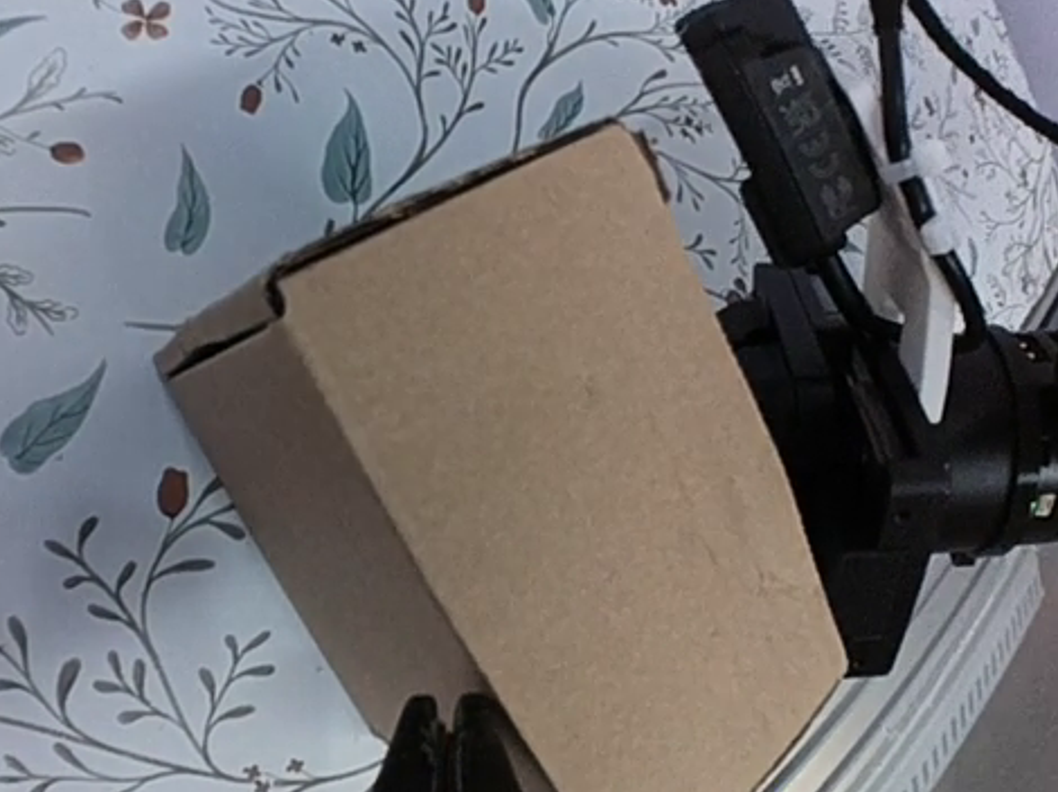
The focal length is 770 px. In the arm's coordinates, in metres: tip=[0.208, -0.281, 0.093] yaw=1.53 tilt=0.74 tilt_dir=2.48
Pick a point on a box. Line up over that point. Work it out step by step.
Box: at (473, 415)
Spot straight below the gripper: (265, 605)
Error right in the picture ~ -0.001 m
Error up in the picture ~ 0.043 m
Picture right, in the arm's axes = (cos(yaw), sin(yaw)) = (cos(1.53), sin(1.53)) = (0.041, 0.999)
Picture up, in the arm's axes = (-sin(yaw), cos(yaw)) = (-0.999, 0.041)
Move = error right * picture right + error up * picture up = -0.001 * (0.041, 0.999) + 0.043 * (-0.999, 0.041) = (-0.043, 0.001) m
New position = tip + move = (0.208, -0.281) + (-0.043, 0.001) = (0.165, -0.280) m
Length of the move = sqrt((-0.043)**2 + 0.001**2) = 0.043 m
Already lined up (within 0.02 m)? 0.043 >= 0.02, so no
